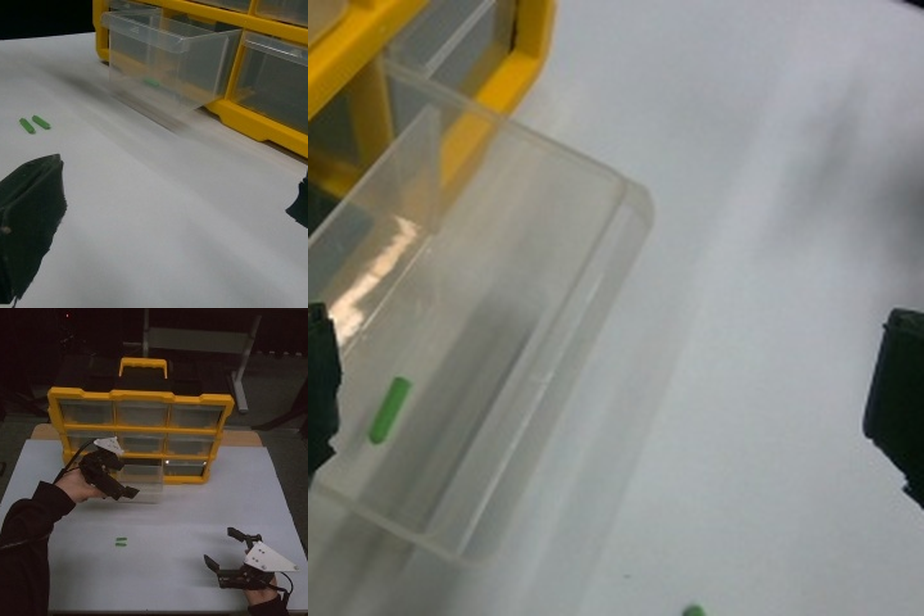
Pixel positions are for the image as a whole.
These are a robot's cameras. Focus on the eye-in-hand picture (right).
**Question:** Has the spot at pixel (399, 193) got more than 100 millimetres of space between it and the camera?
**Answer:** yes

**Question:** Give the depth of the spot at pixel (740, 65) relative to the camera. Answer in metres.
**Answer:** It's about 0.375 metres away.

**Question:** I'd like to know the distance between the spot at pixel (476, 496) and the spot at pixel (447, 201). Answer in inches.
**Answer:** About 4.9 inches.

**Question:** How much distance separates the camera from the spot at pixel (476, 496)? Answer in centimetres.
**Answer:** Approximately 12.1 centimetres.

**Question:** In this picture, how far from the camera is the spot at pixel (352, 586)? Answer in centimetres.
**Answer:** The camera is 18.9 centimetres from the spot at pixel (352, 586).

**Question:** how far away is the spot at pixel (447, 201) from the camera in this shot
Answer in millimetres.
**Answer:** Approximately 209 millimetres.

